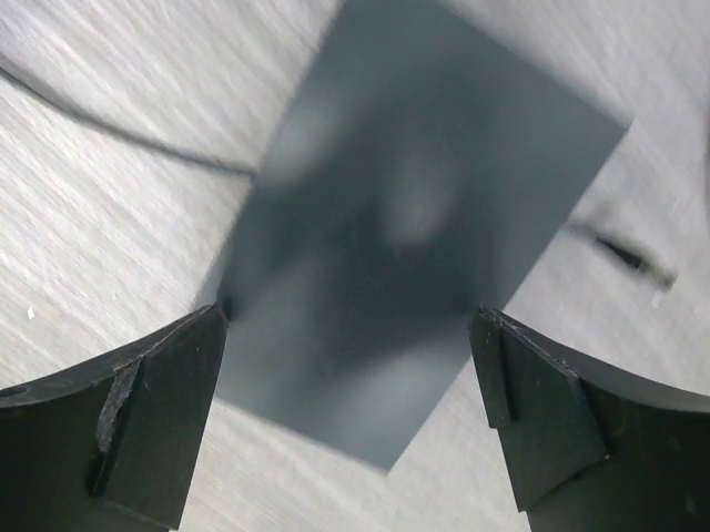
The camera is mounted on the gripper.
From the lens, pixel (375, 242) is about sixteen centimetres away.
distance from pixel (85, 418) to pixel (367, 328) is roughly eleven centimetres
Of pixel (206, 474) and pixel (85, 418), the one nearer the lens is pixel (85, 418).
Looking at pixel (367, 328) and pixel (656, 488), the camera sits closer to pixel (656, 488).
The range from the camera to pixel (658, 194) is seventeen centimetres.
